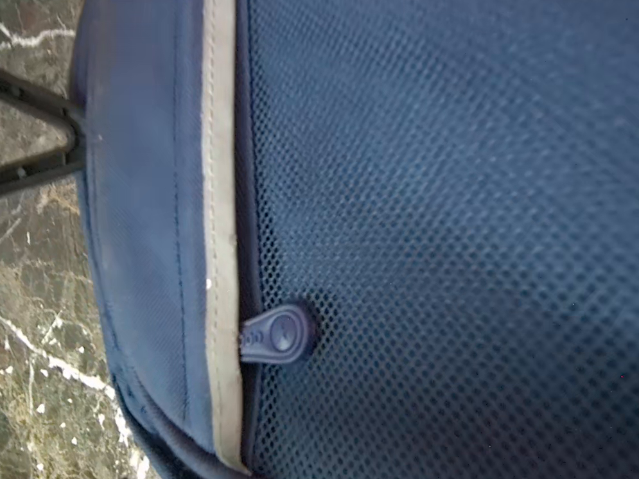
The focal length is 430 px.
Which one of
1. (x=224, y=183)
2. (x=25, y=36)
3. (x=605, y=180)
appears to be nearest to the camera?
(x=605, y=180)

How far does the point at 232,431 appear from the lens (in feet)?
0.34

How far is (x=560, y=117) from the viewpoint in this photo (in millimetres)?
70

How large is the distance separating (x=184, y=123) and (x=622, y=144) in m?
0.10

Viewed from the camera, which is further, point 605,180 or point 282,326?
point 282,326

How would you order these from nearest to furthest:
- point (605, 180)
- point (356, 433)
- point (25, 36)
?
point (605, 180) < point (356, 433) < point (25, 36)

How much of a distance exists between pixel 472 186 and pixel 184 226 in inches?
2.97

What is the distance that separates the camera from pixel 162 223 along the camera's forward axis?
0.12 metres

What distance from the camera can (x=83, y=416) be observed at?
0.887 ft

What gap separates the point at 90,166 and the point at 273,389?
100 millimetres

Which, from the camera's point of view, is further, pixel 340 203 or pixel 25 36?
pixel 25 36

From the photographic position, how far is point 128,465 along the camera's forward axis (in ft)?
0.80

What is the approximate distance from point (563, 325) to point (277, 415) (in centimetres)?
6.2

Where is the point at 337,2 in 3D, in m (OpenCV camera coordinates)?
(0.004, -0.050, 0.101)

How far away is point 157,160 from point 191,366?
0.185 feet

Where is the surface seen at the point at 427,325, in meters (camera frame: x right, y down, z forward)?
(0.020, 0.015, 0.082)

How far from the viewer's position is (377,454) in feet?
0.28

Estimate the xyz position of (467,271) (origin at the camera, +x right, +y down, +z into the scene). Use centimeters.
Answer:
(2.6, 0.6, 7.8)

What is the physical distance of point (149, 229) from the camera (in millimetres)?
126

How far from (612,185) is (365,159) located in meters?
0.04

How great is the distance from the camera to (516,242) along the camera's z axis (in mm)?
73

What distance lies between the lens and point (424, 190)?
83mm
